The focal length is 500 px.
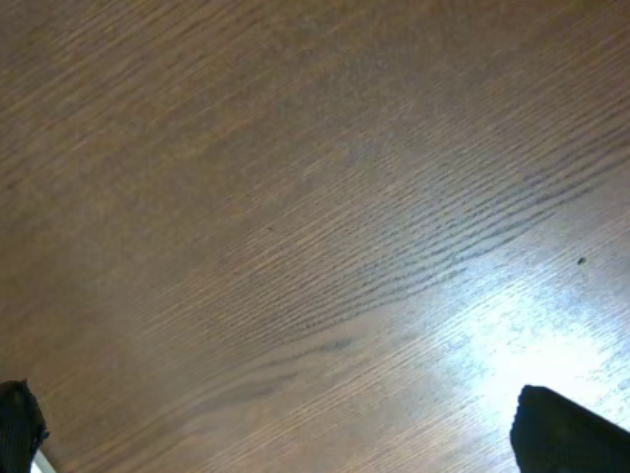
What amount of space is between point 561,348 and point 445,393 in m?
0.073

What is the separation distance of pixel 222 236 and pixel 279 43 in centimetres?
10.2

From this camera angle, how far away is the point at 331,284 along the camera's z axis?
0.278 meters

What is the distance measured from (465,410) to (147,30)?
0.905ft

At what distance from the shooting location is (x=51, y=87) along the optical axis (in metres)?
0.232

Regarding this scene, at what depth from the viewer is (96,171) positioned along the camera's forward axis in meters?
0.244

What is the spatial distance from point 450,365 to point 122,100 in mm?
233

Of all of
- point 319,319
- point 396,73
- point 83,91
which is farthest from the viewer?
point 319,319

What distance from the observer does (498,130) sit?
0.273m

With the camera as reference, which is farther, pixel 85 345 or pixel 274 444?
pixel 274 444

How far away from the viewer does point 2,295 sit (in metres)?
0.250

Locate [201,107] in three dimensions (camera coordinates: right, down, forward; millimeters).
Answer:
(-57, -65, 246)

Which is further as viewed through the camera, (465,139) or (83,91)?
(465,139)

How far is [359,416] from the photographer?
0.298 meters

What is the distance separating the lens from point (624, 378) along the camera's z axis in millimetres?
319

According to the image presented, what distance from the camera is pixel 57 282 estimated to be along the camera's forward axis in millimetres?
253

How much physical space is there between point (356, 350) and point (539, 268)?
0.373 ft

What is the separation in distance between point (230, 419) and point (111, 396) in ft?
0.224

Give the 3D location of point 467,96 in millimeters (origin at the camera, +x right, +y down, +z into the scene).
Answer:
(79, -73, 266)

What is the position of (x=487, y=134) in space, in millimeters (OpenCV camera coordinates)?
(91, -54, 272)

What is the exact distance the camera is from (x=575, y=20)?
0.266 metres

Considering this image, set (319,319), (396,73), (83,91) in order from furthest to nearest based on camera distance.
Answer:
1. (319,319)
2. (396,73)
3. (83,91)

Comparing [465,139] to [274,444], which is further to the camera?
[274,444]
